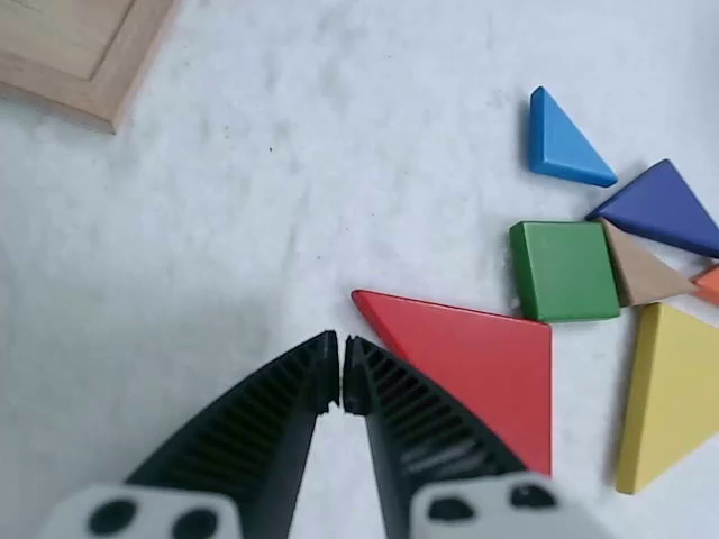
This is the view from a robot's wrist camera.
Estimate how far from the lens the red triangle at pixel x=478, y=364 is. Measure in centimeters.

16.2 cm

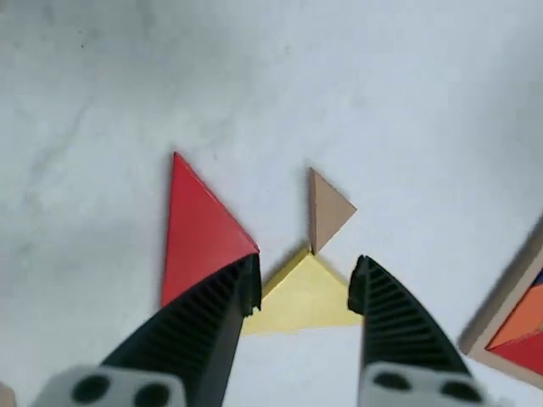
Estimate how far from the lens the yellow triangle at pixel x=301, y=308 is. Measure in centimeters.

23.4 cm

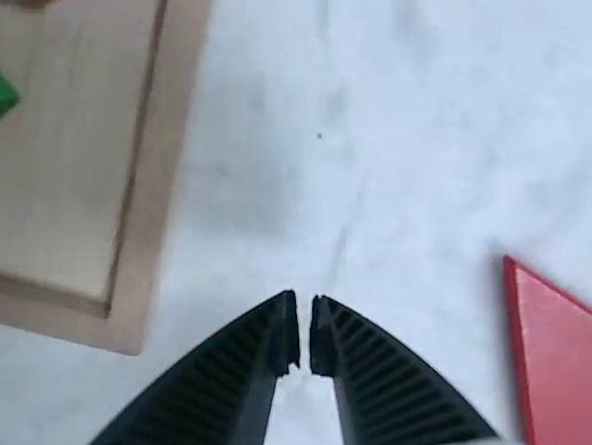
Estimate how far from the lens the point at x=238, y=417 is. Measure in centimeters.

9.0 cm

